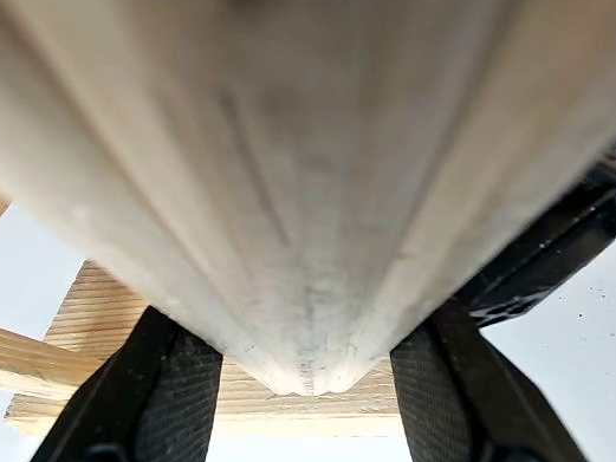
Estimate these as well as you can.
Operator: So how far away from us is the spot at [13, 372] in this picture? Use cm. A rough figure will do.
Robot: 13 cm.
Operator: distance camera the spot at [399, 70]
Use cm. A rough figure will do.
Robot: 3 cm.
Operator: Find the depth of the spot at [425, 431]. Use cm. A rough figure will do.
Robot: 7 cm.
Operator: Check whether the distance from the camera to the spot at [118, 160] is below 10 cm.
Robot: Yes.
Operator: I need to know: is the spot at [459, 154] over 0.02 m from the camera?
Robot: Yes.
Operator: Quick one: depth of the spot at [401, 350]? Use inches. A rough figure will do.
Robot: 3 in.
